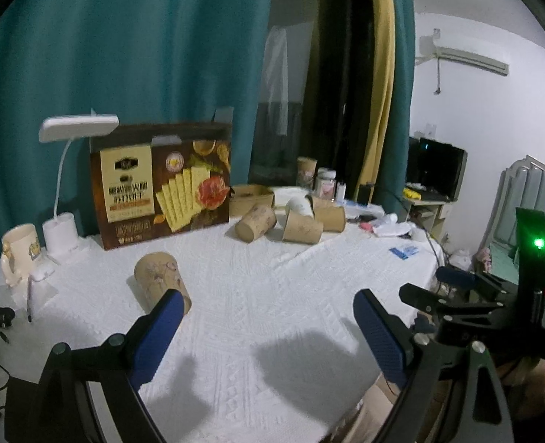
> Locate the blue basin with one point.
I don't see the blue basin anywhere in the frame.
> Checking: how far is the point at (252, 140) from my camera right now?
65.0 cm
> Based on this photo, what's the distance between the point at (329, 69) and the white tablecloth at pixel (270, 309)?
137.4 cm
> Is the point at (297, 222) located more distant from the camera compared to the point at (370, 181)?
nope
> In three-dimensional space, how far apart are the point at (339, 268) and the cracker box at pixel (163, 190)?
40.5 cm
